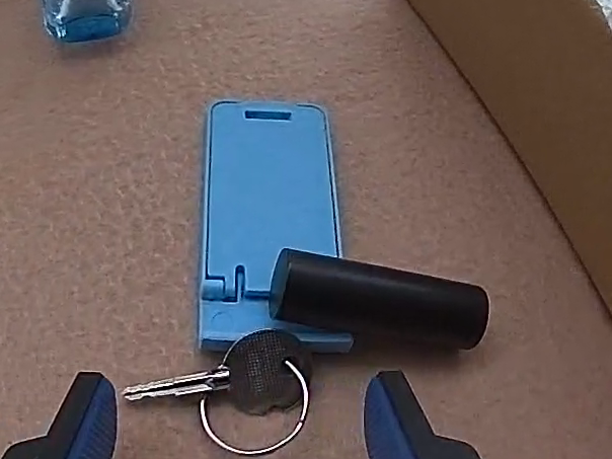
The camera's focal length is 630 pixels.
will need to grip the black cylinder, how wide is it
Roughly is fine.
-> 15 millimeters
How far apart, point to point, are the black cylinder at pixel column 312, row 290 and the key at pixel column 255, row 377?
[A] 84 millimeters
[B] 11 millimeters
[C] 22 millimeters
[D] 43 millimeters
-> [C]
